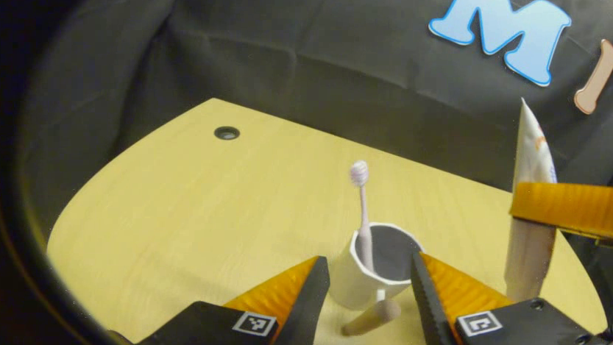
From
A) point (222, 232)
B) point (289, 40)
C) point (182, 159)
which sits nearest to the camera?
point (222, 232)

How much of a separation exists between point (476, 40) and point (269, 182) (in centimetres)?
59.4

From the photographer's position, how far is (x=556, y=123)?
342mm

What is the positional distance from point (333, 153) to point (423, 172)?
237 mm

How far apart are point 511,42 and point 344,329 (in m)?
0.748

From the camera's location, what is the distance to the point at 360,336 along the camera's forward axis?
0.198 m

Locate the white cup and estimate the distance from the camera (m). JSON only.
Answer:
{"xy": [355, 282], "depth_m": 0.203}

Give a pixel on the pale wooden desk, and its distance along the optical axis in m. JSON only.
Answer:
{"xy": [190, 205], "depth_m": 0.313}

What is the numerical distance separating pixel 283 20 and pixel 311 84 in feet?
0.661

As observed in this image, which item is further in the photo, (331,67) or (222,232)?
(331,67)

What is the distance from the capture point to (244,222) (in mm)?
313

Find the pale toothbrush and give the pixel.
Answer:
[363, 212]

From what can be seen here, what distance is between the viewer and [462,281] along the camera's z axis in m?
0.084

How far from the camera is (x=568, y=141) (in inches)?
13.04

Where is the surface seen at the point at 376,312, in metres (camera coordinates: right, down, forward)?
(0.048, 0.132, 0.157)

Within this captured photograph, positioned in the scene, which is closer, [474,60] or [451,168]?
[474,60]

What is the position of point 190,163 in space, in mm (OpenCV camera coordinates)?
(-210, -14, 384)

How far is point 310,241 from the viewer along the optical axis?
1.016ft

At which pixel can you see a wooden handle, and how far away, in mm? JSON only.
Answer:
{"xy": [369, 319], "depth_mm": 164}

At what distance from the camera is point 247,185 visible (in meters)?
0.375

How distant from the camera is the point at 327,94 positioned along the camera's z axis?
21.55 inches
